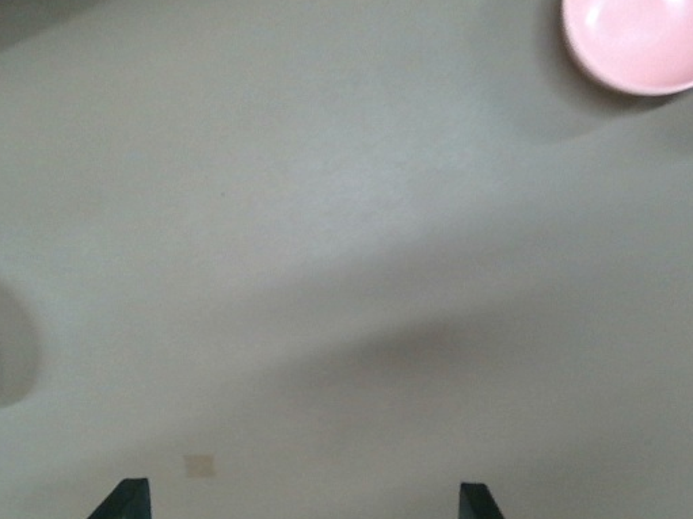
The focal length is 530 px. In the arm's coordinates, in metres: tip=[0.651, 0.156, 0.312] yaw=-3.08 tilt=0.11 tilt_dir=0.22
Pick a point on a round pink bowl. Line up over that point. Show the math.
Round pink bowl: at (646, 34)
Spot straight below the gripper: (367, 321)
Offset right in the image ~ 0.218 m
Offset up in the image ~ 0.229 m
Image right, in the arm's axes = (cos(yaw), sin(yaw)) = (cos(-3.08), sin(-3.08)) = (-0.998, -0.062)
Image up, in the arm's axes = (-sin(yaw), cos(yaw)) = (0.062, -0.998)
Move = offset right * image right + offset up * image up = 0.218 * (-0.998, -0.062) + 0.229 * (0.062, -0.998) = (-0.203, -0.242) m
Goal = tip + move = (0.651, 0.156) + (-0.203, -0.242) = (0.448, -0.086) m
Distance to move = sqrt((-0.203)**2 + (-0.242)**2) = 0.316 m
Already lined up (within 0.02 m)? 0.316 >= 0.02, so no
